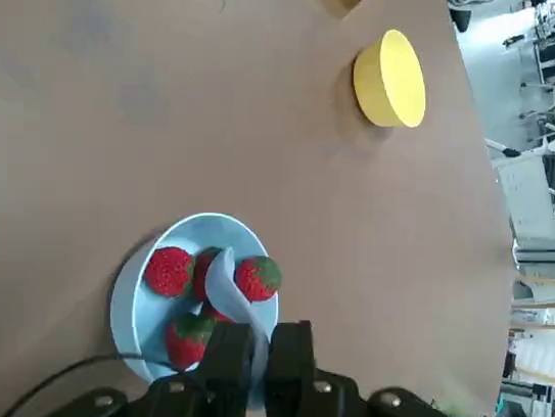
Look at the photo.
In camera coordinates, pixel 226,354 has a depth of 5 inches.
Between pixel 292,189 and the blue bowl at pixel 133,298, the distance is 8 inches.
From the strawberries at pixel 170,270 to pixel 226,354 it is 5 inches.
From the lens, the blue bowl at pixel 133,298 is about 8 inches away.
Pixel 322,314 is farther from the camera than the strawberries at pixel 170,270 by 6 inches.
Pixel 289,121 is more remote from the camera than pixel 71,114 by 6 inches.
Comparing pixel 91,305 and pixel 222,407, the more distant object is pixel 91,305.
Taking depth into account, pixel 222,407 and pixel 289,121 are 12 inches apart.
